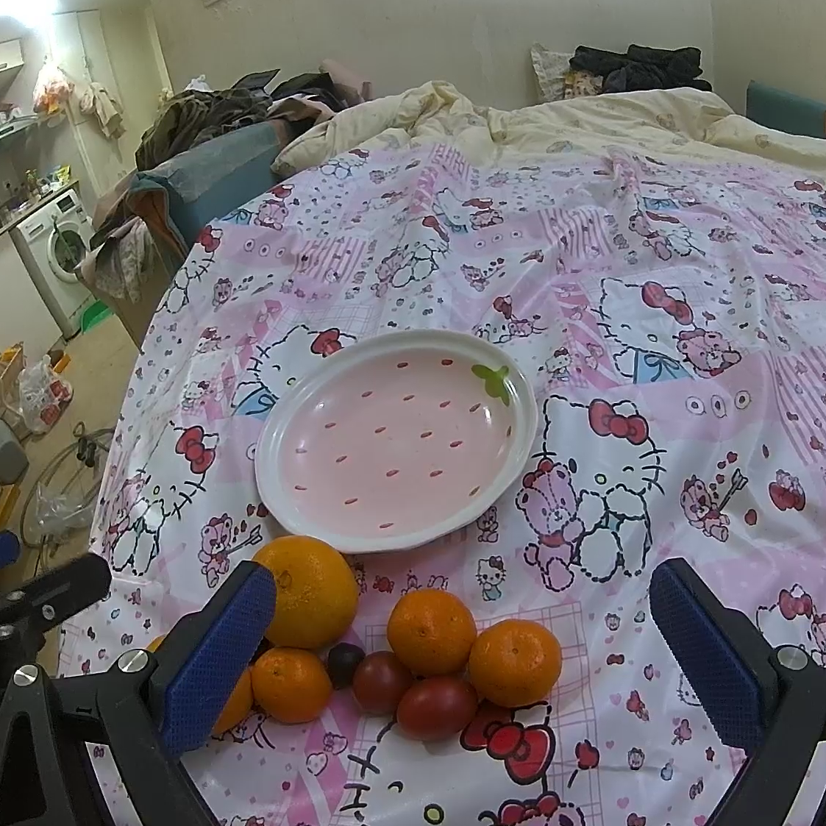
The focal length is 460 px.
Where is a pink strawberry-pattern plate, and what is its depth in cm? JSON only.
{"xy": [392, 447], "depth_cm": 32.4}
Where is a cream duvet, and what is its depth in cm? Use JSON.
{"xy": [627, 121], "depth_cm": 96.6}
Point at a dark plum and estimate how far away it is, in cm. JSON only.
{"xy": [343, 664], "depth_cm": 20.6}
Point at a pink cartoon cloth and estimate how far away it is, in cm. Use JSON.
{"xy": [777, 424], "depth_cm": 26.8}
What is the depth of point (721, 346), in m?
0.326
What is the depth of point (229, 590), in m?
0.090
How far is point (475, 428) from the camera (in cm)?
32.2
